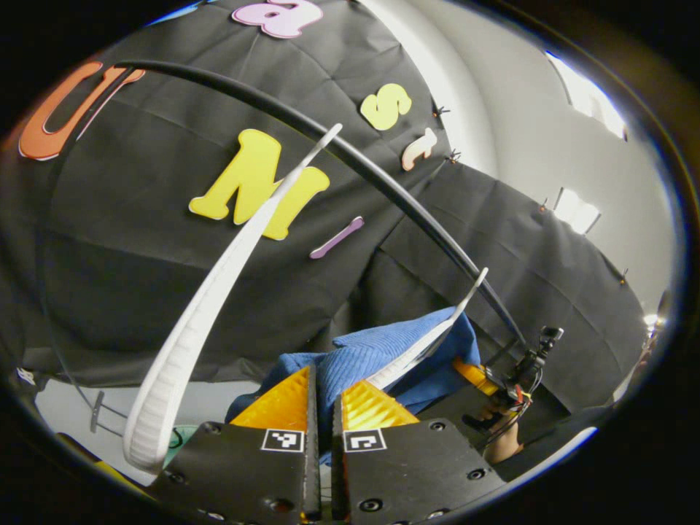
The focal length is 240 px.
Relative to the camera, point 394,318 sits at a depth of 1.046 m.
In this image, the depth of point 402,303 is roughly 1.036 m.
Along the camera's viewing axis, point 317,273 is 0.948 m out.
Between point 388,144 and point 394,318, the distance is 0.831 m.
